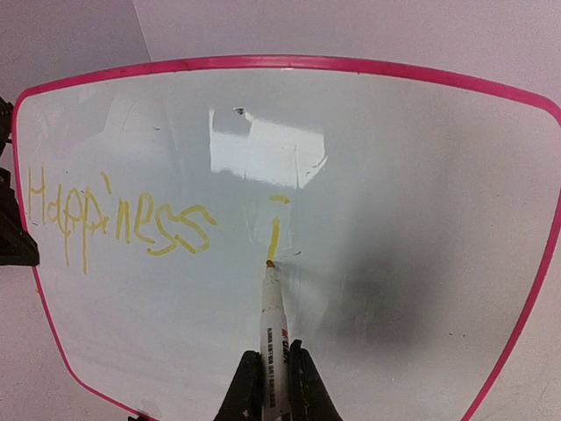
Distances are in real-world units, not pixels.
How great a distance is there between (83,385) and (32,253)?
149mm

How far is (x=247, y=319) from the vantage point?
0.151 m

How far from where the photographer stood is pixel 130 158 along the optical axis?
14.1 cm

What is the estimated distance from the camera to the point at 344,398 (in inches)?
6.07

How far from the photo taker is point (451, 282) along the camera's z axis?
0.123 meters

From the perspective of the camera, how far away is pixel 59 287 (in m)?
0.191

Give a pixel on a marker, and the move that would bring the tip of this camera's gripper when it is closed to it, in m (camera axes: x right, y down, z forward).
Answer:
(270, 320), offset (-0.004, -0.012, 0.010)

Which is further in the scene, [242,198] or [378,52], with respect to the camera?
[378,52]

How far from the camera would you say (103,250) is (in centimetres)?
16.3

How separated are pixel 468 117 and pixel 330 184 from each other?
66mm

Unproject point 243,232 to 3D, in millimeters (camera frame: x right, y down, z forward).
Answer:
(-14, 10, 138)

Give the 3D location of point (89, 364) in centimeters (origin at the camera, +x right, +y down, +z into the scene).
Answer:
(-16.6, 13.9, 21.3)

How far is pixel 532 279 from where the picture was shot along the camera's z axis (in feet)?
0.364

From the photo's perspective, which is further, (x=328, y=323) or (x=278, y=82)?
(x=328, y=323)

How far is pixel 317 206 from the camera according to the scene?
0.420 feet

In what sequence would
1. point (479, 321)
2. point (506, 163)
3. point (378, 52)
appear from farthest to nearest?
1. point (378, 52)
2. point (479, 321)
3. point (506, 163)

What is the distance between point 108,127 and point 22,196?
11.3cm

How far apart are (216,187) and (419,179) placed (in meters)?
0.089
